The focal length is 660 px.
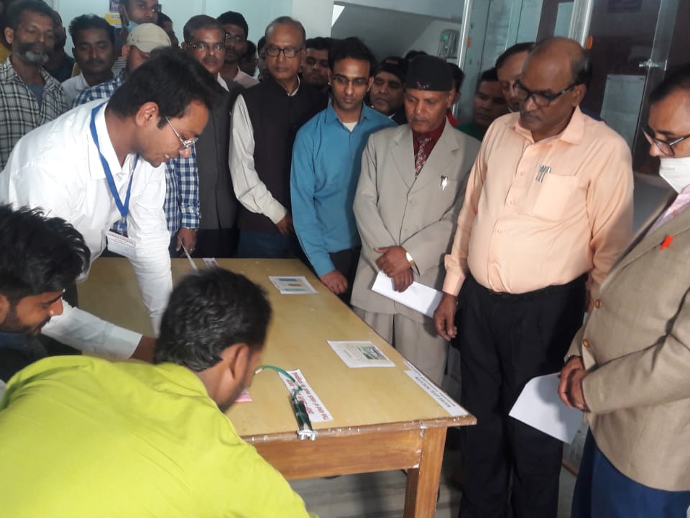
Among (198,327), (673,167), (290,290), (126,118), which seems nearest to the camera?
(198,327)

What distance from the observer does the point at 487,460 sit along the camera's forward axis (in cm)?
228

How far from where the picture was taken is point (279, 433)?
1490 millimetres

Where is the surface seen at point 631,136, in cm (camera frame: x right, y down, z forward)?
(113, -48, 260)

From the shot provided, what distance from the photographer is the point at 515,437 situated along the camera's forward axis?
214 cm

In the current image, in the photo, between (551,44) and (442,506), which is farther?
(442,506)

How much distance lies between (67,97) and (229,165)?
977 mm

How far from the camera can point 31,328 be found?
1.40 m

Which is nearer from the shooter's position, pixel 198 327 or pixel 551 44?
pixel 198 327

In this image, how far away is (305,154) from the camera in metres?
2.78

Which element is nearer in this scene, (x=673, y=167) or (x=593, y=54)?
(x=673, y=167)

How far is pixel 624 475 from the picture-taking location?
1.62 metres

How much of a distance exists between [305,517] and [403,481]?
1.76m

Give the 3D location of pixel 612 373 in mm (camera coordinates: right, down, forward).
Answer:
(635, 273, 1567)

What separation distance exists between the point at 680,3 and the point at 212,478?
241 cm

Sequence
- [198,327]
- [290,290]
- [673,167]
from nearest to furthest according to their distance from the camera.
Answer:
[198,327] → [673,167] → [290,290]

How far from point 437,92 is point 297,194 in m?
0.75

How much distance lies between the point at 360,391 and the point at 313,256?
1.10 m

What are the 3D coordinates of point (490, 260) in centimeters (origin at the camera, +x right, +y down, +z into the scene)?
(46, 1, 207)

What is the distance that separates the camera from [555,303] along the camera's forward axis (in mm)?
2030

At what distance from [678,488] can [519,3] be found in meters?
2.60

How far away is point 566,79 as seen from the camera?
192 centimetres

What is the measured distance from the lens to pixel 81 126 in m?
1.84
